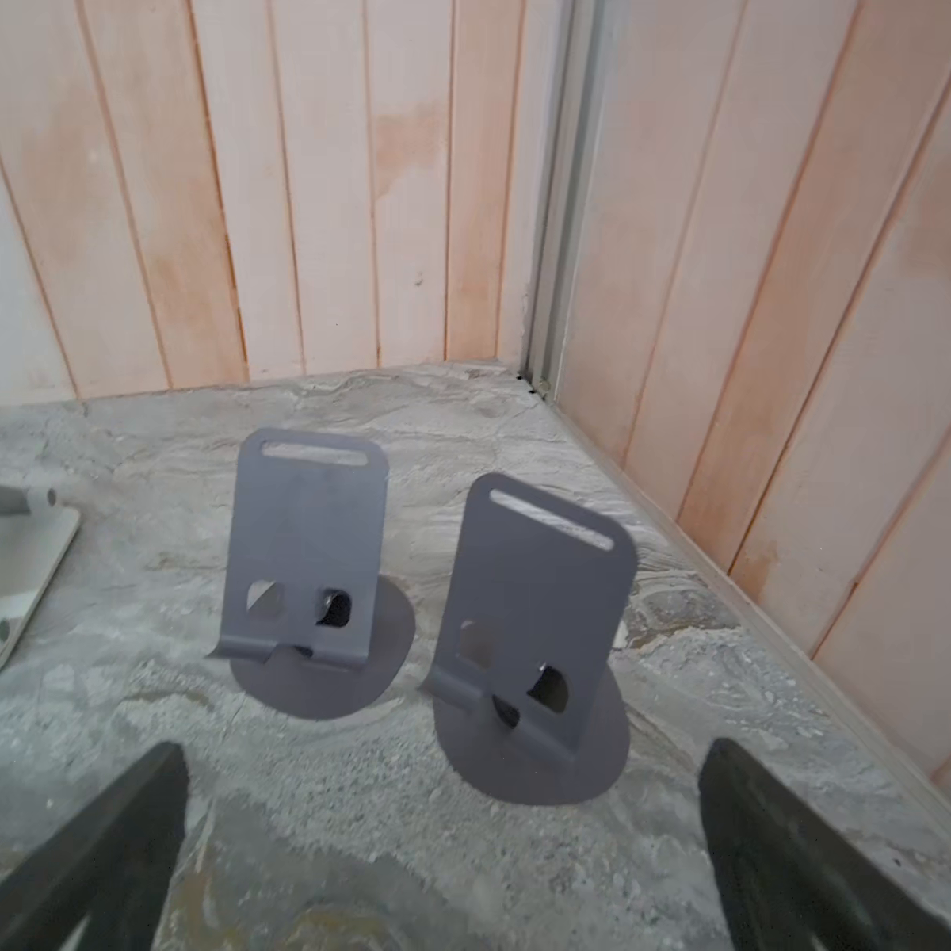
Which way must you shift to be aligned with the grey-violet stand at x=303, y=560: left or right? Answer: left
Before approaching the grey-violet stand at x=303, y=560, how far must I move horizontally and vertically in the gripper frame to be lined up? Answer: left: 50 mm, then down: 33 mm
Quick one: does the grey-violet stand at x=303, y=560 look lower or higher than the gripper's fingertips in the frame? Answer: higher
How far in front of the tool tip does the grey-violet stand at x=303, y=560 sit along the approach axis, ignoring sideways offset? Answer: 104 mm
